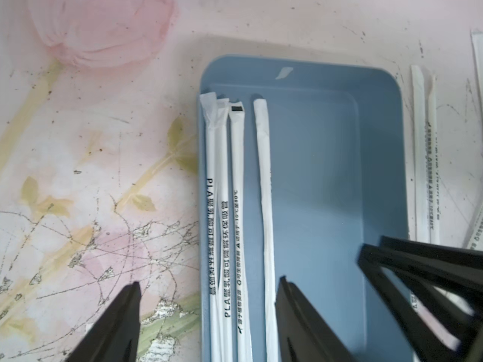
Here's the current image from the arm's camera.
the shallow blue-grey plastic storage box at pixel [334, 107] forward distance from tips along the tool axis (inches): 7.2
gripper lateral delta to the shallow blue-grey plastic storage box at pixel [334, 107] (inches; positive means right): +4.8
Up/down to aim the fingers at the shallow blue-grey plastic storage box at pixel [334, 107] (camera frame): up
